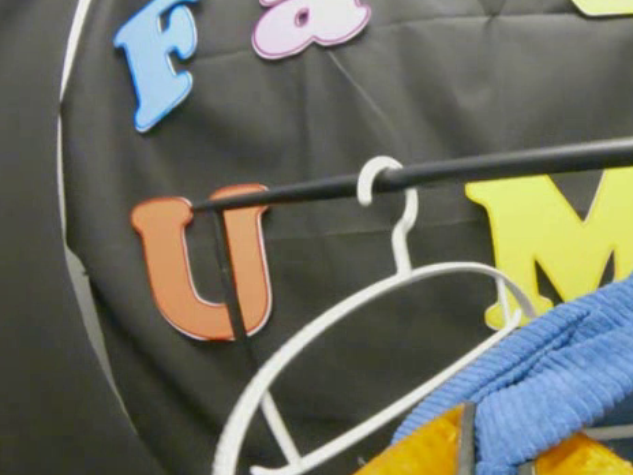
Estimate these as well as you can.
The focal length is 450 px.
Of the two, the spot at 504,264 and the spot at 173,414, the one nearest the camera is the spot at 504,264.
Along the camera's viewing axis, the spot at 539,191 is 0.549 m out.
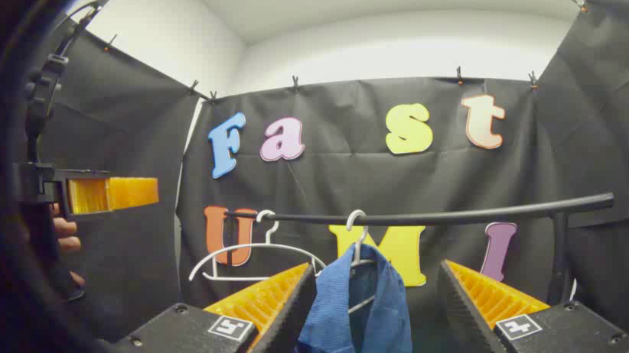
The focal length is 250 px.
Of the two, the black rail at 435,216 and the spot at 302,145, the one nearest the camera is the black rail at 435,216.
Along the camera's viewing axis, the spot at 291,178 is 1.027 m out.
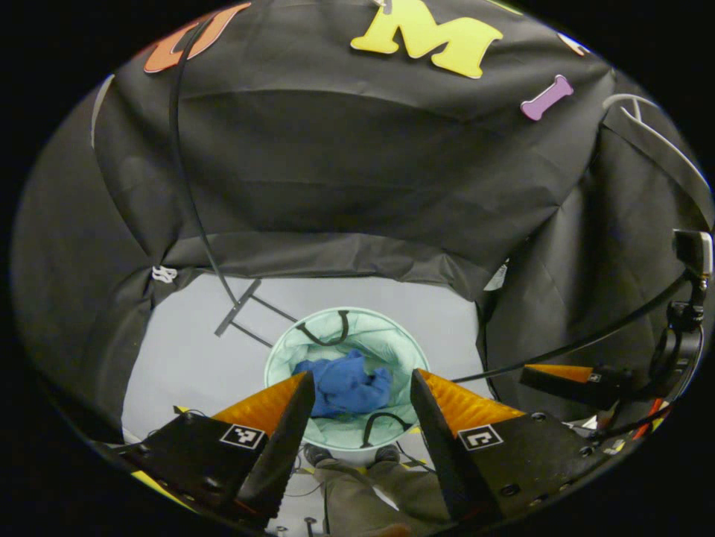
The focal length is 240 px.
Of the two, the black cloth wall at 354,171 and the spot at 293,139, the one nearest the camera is the spot at 293,139.
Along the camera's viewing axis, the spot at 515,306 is 0.932 m out.
